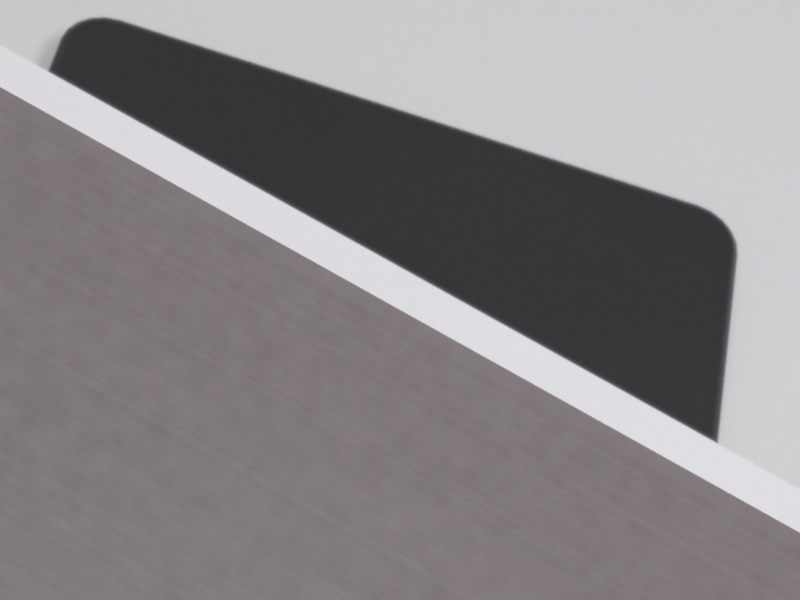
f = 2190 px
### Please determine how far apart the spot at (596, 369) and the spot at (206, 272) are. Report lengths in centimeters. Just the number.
21.2

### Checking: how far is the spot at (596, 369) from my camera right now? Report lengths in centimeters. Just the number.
46.4

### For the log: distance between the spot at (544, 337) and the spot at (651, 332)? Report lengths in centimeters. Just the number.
2.5

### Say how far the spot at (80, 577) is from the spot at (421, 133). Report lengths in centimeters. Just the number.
18.8

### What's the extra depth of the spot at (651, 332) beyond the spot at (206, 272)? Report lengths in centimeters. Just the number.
21.1

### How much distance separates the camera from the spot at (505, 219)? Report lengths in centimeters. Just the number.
48.2

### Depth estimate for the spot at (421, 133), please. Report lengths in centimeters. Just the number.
49.0

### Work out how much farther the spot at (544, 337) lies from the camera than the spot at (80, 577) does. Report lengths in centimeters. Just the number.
13.8

